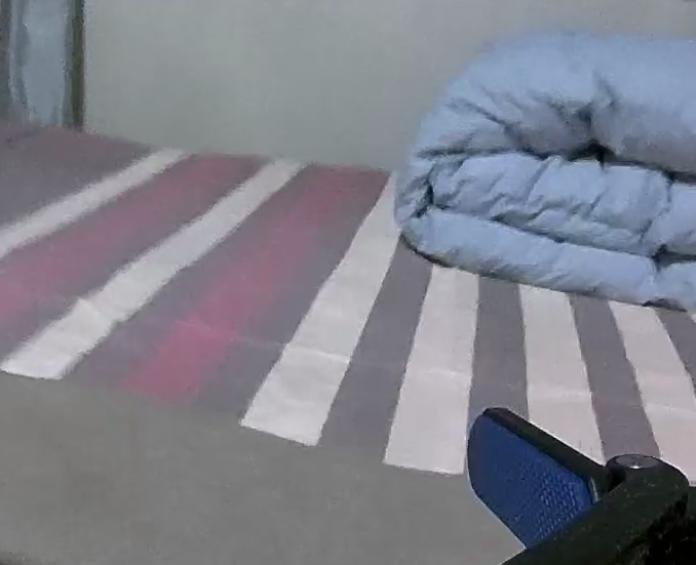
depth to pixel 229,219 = 97.8 centimetres
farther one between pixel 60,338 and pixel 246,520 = Pixel 60,338
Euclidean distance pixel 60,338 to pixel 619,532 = 61.7 centimetres
